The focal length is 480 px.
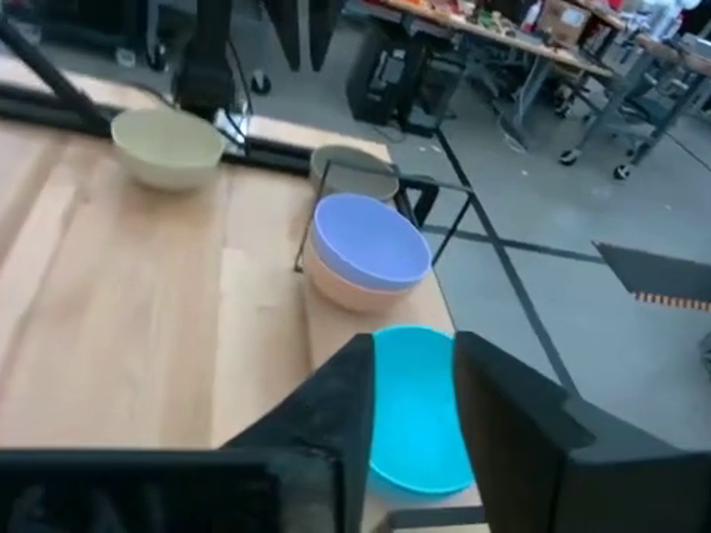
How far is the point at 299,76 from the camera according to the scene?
10.823 ft

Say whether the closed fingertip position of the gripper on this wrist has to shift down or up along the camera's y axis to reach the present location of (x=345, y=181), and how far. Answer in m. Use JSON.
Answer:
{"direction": "up", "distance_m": 0.159}

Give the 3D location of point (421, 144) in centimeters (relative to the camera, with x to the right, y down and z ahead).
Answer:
(43.4, -80.2, 313.8)

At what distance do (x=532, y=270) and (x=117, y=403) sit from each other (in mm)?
2292

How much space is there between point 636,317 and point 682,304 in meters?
0.479

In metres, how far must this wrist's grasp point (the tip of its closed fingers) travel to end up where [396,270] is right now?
0.470

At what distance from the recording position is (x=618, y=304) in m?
2.465

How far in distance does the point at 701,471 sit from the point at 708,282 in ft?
12.019

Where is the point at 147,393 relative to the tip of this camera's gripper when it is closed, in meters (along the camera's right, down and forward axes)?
(-0.221, 0.108, 0.371)

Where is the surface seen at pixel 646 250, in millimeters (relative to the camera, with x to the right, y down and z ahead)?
(1862, -100, 3006)

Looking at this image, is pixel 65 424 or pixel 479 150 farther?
pixel 479 150

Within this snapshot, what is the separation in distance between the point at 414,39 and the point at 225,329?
283.1 cm

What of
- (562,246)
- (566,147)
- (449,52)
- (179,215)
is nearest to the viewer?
(179,215)

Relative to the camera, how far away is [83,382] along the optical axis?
1.535 ft

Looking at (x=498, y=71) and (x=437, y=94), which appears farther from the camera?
(x=498, y=71)

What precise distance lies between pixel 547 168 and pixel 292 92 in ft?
6.245

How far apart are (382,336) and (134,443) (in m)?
0.250

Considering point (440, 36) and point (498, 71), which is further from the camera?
point (498, 71)

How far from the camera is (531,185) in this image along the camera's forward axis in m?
3.177

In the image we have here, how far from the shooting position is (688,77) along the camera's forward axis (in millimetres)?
3932

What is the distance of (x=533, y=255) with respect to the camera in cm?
256.2

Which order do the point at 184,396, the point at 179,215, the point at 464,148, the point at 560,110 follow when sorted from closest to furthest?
the point at 184,396
the point at 179,215
the point at 464,148
the point at 560,110

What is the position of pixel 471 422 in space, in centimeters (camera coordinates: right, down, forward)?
(2.2, 3.0, 9.1)

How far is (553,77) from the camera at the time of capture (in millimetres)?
4052

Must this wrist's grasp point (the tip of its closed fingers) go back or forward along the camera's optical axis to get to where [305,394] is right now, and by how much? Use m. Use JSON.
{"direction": "back", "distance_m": 0.035}

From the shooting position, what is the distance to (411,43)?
2.878m

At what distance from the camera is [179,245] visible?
641mm
